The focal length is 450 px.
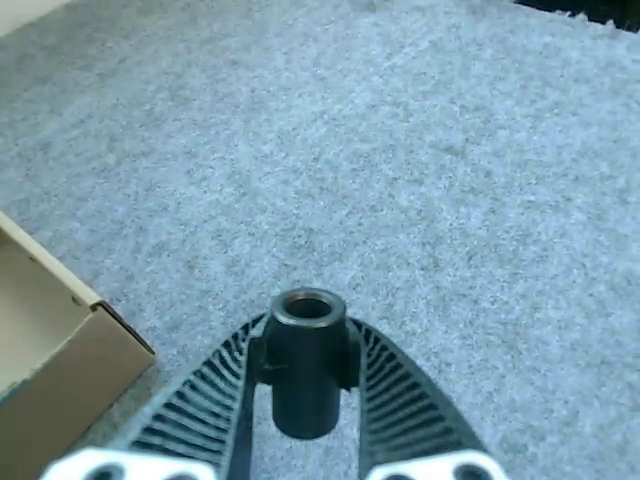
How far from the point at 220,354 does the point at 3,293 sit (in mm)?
183

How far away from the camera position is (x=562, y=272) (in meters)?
0.209

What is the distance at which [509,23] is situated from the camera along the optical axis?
33.8cm

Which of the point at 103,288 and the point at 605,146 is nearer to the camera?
the point at 103,288

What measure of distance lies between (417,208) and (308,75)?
0.462 feet

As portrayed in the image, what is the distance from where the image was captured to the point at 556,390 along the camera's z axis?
0.586 feet

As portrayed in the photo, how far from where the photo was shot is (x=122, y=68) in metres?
0.342

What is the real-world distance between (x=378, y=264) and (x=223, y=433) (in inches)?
5.71

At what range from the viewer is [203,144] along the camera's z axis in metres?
0.283

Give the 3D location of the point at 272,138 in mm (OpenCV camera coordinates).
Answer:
(-37, -64, 281)

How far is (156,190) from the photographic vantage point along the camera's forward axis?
262mm

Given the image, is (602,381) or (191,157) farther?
(191,157)

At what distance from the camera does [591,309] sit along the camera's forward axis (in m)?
0.197

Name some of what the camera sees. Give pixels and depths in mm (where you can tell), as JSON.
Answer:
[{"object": "box", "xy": [60, 340]}, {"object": "black sleeve", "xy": [303, 359], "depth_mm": 113}]

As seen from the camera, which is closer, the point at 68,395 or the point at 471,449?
the point at 471,449

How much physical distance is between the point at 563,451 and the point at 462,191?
0.131 meters

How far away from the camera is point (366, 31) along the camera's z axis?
347 mm

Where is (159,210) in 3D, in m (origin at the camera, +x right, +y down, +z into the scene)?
(-0.096, -0.017, 0.252)
